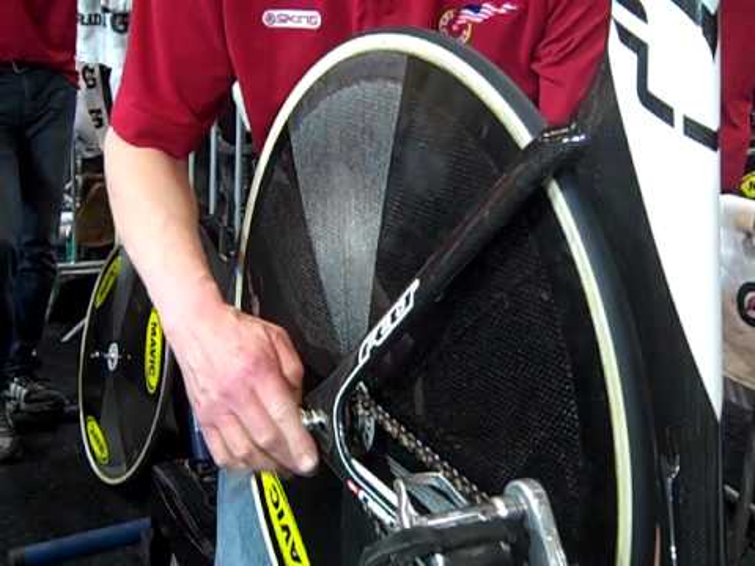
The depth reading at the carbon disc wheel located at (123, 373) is 4.48 meters.
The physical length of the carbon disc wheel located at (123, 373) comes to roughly 0.65 meters.
